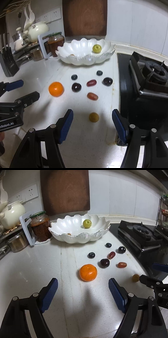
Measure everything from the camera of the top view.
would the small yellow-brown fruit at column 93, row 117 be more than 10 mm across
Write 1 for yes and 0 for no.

1

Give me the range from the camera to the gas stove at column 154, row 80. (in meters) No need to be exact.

0.21 m

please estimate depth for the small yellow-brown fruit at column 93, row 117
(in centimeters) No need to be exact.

16 cm

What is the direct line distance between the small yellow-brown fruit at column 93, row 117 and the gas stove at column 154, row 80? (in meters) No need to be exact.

0.23 m

